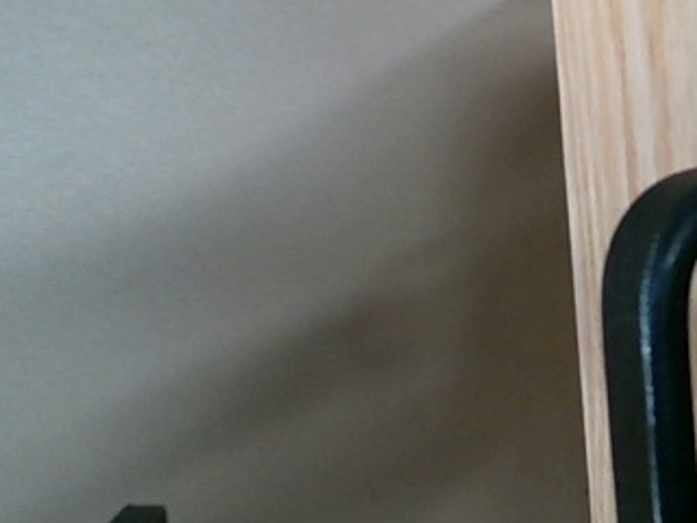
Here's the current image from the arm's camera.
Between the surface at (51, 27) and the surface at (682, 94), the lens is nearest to the surface at (682, 94).
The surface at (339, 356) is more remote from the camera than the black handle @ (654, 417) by 10 inches.
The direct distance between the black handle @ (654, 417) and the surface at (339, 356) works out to 10 inches.
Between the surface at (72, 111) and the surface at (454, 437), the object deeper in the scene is the surface at (454, 437).
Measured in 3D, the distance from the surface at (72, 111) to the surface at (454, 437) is 8 inches.
